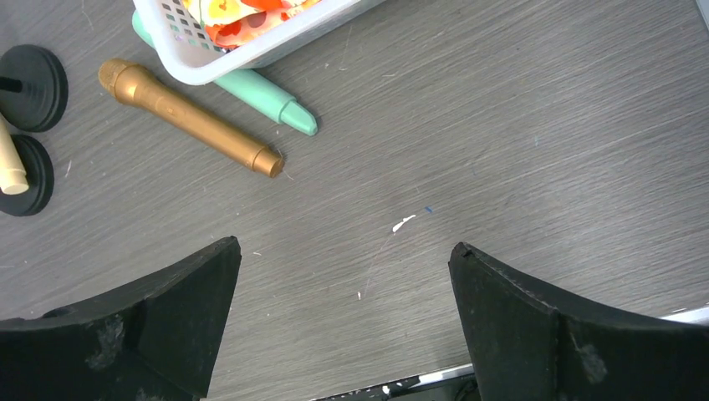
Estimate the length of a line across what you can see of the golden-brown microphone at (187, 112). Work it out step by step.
Physical span ≈ 22.7 cm
Endpoints: (100, 68), (283, 162)
Apparent span = √((283 − 100)² + (162 − 68)²) = 206 px
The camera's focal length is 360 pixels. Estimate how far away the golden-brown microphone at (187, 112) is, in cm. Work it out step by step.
Depth = focal length × physical span ÷ apparent span = 360 × 22.7 ÷ 206 = 39.7 cm
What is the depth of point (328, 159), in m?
0.375
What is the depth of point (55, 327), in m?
0.061
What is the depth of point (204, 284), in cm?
11.7
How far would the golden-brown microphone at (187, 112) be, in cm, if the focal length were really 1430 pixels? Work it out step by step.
Depth = focal length × physical span ÷ apparent span = 1430 × 22.7 ÷ 206 = 157.6 cm
